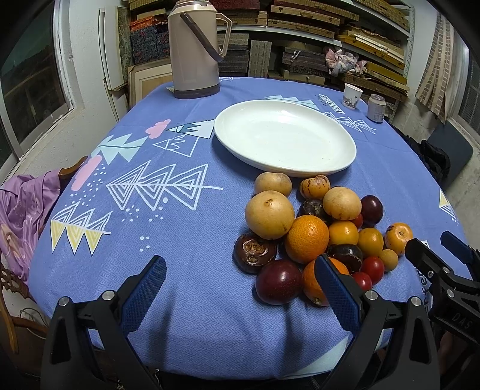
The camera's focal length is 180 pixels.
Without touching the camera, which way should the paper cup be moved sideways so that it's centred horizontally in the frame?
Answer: left
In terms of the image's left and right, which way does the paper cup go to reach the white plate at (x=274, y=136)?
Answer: left
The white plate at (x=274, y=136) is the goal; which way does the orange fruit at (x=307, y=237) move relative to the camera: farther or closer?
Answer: farther
